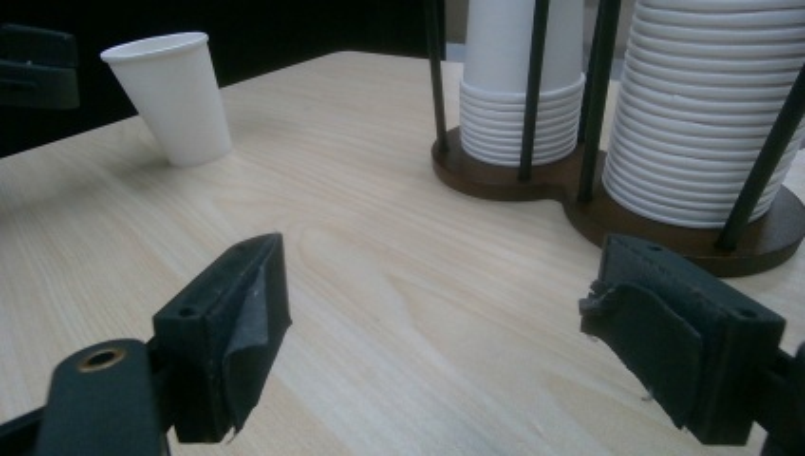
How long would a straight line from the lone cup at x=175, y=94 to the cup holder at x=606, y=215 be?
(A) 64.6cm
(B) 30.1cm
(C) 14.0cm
(B)
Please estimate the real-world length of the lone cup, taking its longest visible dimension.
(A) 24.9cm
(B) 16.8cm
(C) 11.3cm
(C)
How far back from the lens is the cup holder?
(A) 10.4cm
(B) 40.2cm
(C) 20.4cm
(C)
